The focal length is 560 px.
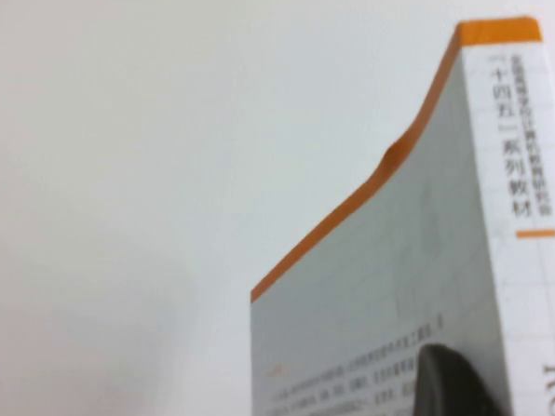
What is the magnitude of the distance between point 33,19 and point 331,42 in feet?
0.706

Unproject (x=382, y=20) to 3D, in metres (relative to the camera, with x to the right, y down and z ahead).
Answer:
(0.076, -0.137, 0.418)

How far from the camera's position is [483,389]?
89 mm

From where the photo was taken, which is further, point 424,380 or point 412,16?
point 412,16

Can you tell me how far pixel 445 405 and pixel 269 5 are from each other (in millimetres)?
379

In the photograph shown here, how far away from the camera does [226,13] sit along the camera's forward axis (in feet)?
1.360

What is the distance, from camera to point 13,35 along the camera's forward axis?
404mm

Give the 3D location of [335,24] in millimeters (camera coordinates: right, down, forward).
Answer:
(42, -134, 415)

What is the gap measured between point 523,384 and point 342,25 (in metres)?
0.368

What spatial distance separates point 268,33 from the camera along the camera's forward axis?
1.350ft

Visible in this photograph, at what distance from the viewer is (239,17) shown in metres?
0.414

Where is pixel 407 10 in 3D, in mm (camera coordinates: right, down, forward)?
(95, -145, 421)

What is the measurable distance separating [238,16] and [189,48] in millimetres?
44

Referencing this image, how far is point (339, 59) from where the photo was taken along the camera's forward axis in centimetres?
40.8

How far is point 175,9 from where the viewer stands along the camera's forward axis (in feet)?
1.358

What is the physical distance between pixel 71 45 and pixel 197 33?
90 mm

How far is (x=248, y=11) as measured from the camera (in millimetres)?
416

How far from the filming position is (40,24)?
407mm
